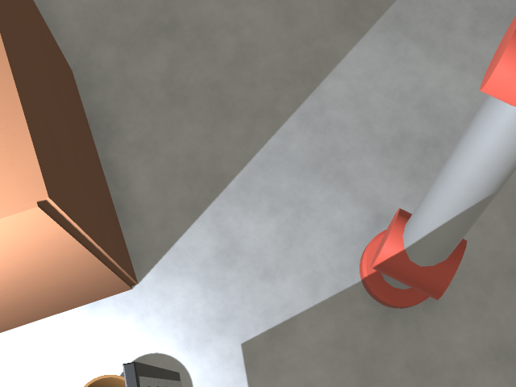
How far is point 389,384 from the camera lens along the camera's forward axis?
104.2 centimetres

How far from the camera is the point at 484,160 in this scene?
2.466 ft

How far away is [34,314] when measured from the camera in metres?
0.998

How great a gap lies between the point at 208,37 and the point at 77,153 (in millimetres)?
332

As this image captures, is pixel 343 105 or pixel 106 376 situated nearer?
pixel 106 376

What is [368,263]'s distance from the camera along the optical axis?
103.7cm

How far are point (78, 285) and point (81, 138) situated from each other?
15.5 centimetres

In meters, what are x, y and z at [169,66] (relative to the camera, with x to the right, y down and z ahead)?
(-0.109, -0.157, 1.121)

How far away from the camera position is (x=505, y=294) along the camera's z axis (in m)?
1.066

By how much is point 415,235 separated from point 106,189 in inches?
14.58

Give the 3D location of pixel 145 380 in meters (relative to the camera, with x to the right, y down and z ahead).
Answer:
(-0.074, 0.122, 0.593)

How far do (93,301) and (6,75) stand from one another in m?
0.500

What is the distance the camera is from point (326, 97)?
1.115 meters

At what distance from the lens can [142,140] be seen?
3.610 feet

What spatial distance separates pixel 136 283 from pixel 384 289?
28.7cm

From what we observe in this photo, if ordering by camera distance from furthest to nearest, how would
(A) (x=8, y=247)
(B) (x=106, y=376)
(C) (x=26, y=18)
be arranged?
(B) (x=106, y=376)
(C) (x=26, y=18)
(A) (x=8, y=247)

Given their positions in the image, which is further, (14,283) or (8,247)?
(14,283)

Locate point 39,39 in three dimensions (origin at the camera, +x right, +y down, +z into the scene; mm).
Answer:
(-205, -144, 851)

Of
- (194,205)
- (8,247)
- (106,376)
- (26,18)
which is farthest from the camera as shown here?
(194,205)

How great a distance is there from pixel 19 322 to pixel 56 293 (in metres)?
0.130

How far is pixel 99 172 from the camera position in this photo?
1030 millimetres

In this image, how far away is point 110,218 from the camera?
3.224 feet
